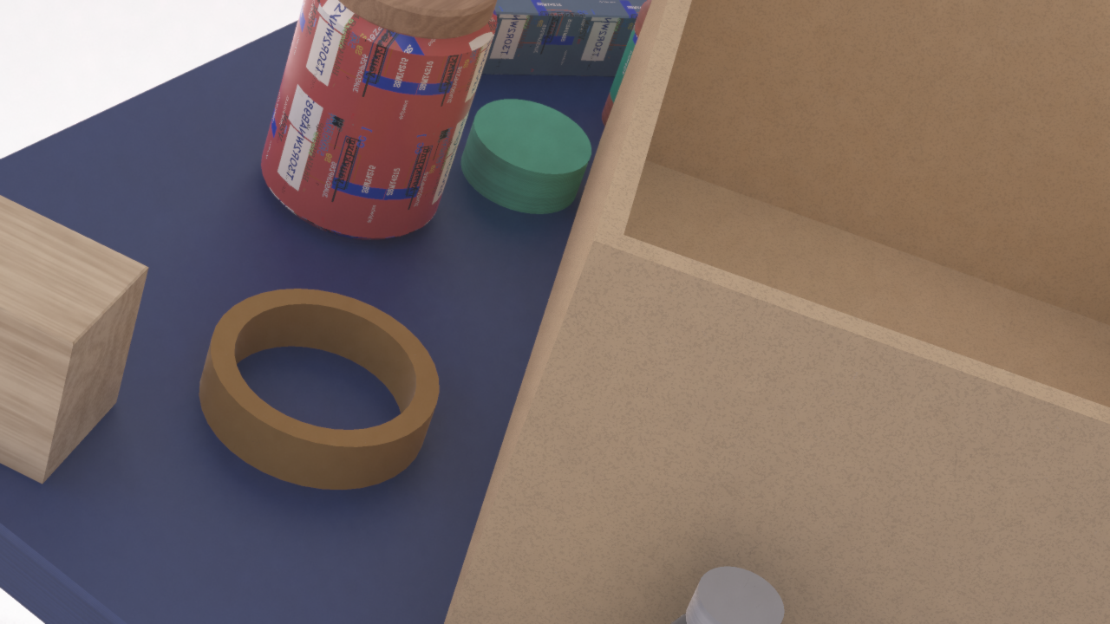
What's the spatial distance between the spot at pixel [956, 549] and the cylinder at [525, 156]?
0.395 meters
Estimate how far from the lens the cylinder at [525, 156] is.
1.150 meters
How far is it from the spot at pixel [1105, 397] over to the spot at pixel [610, 13]?
0.315 meters
